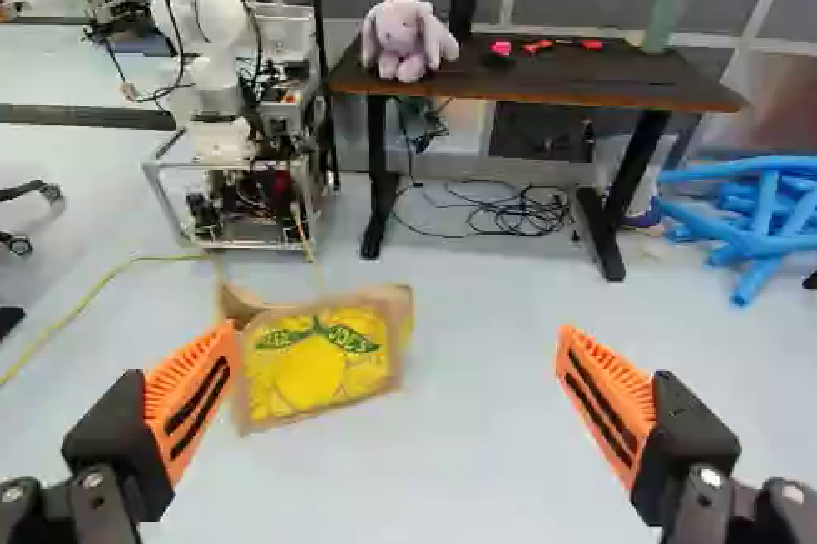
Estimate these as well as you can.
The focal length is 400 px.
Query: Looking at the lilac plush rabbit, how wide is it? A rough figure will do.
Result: I'd put it at 24 cm.
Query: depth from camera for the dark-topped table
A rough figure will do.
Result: Close to 108 cm.
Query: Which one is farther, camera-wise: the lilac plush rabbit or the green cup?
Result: The green cup, it's more distant.
